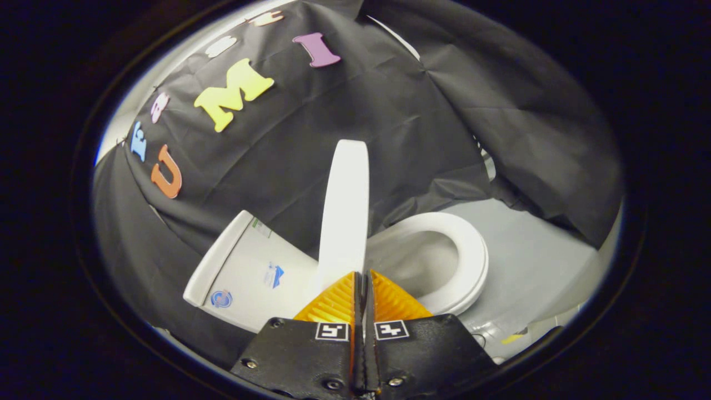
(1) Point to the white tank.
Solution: [250, 272]
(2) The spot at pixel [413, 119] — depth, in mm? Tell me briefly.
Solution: Roughly 814 millimeters from the viewpoint.
